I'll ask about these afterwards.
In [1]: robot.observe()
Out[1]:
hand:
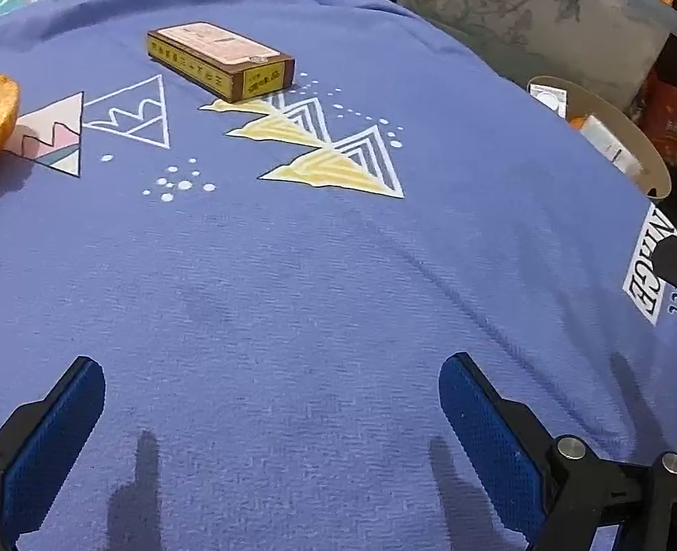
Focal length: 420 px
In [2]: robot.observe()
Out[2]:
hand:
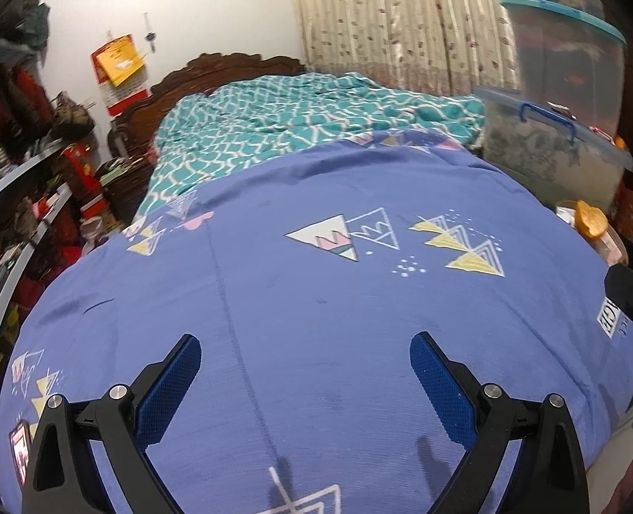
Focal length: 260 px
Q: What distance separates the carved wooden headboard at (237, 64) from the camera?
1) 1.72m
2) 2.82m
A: 1
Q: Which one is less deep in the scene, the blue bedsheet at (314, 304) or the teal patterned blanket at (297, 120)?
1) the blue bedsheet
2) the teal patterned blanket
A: 1
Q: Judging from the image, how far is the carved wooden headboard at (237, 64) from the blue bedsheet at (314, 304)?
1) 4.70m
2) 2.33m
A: 2
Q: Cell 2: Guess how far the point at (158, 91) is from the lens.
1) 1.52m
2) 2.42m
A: 1
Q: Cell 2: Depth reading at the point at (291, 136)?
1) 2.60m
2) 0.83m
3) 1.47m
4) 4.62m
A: 2
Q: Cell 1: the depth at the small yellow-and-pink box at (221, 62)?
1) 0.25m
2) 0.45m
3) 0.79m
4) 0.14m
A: 1
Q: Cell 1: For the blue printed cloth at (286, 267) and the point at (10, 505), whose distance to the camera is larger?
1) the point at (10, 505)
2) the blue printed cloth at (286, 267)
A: 2
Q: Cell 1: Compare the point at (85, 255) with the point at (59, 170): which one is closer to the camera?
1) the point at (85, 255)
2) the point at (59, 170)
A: 1
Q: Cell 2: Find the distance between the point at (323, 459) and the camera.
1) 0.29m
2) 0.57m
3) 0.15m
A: 3
